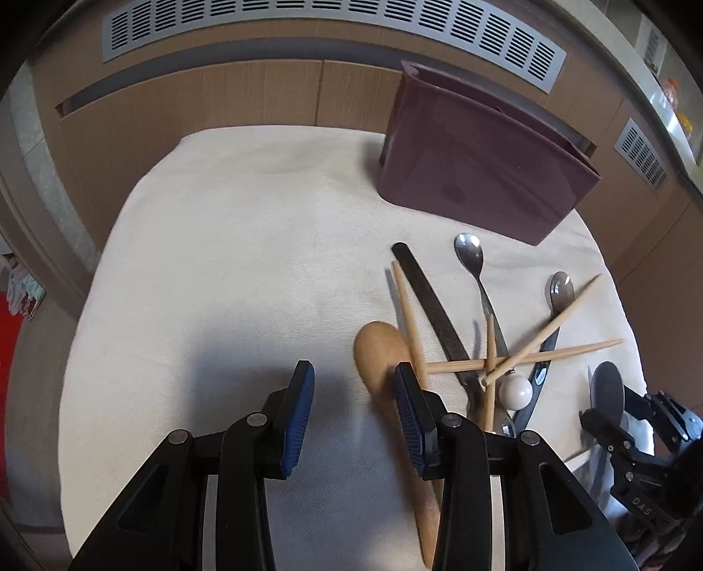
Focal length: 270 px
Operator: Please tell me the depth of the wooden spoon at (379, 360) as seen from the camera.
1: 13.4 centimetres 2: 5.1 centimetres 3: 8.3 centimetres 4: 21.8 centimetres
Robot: 1
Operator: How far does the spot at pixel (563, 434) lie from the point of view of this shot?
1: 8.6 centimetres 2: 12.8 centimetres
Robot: 2
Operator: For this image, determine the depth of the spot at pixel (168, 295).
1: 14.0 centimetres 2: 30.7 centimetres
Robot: 1
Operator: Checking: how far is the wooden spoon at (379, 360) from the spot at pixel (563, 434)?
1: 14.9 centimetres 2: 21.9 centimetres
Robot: 1
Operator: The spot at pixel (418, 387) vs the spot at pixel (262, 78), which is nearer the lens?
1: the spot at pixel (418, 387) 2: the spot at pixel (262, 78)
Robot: 1
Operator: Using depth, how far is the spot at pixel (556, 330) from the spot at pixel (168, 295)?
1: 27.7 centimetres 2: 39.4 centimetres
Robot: 1
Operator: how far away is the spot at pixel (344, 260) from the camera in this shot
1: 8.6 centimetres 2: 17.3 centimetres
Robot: 2
